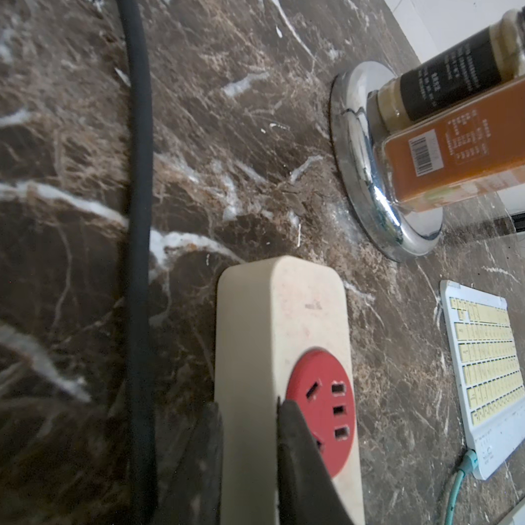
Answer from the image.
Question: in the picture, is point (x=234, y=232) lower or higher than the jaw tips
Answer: higher

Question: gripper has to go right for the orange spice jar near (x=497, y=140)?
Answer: yes

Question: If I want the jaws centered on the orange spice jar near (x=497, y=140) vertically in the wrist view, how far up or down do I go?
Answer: 0.050 m up

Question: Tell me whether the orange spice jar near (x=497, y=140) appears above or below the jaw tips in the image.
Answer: above

